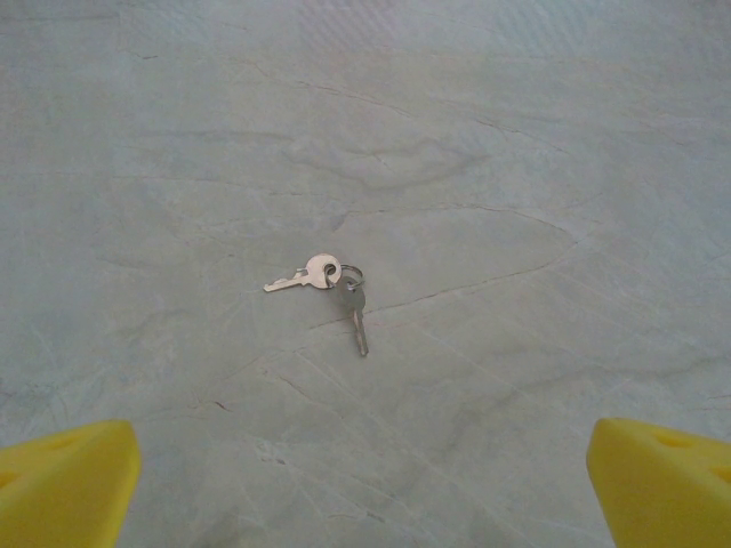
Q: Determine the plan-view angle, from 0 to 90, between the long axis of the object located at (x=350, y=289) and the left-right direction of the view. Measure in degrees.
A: 72°
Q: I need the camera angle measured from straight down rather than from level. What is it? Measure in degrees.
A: 36°
